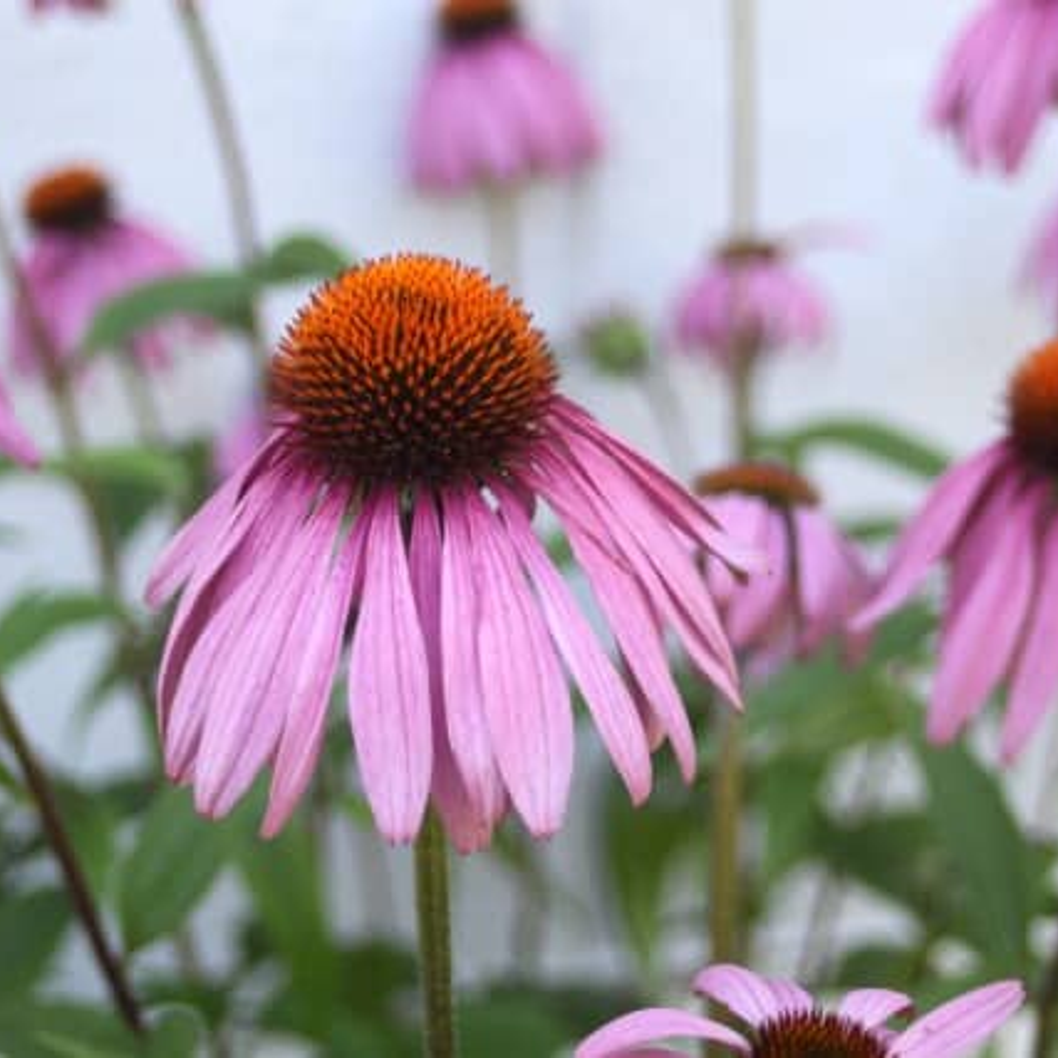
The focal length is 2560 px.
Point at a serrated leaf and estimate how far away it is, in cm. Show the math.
Position in the image: (861, 444)
Edge pixels: (764, 437), (950, 459)
Span in pixels = sqrt((950 - 764)^2 + (459 - 437)^2) = 187 px
Physical span ≈ 3.6 cm
Distance = focal length * physical span / span in pixels = 2560 * 3.6 / 187 = 49.3 cm
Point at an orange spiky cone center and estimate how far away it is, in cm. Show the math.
Position in the image: (412, 372)
Edge pixels: (271, 370), (553, 375)
Span in pixels = sqrt((553 - 271)^2 + (375 - 370)^2) = 282 px
Physical span ≈ 3.6 cm
Distance = focal length * physical span / span in pixels = 2560 * 3.6 / 282 = 32.7 cm
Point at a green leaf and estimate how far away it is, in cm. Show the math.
Position in the image: (982, 853)
Edge pixels: (947, 747), (1024, 974)
Span in pixels = sqrt((1024 - 947)^2 + (974 - 747)^2) = 240 px
Physical span ≈ 3.9 cm
Distance = focal length * physical span / span in pixels = 2560 * 3.9 / 240 = 41.6 cm
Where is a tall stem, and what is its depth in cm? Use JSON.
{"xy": [26, 766], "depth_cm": 39.3}
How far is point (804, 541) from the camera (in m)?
0.446
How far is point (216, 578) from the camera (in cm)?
31.5
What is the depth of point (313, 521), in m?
0.313
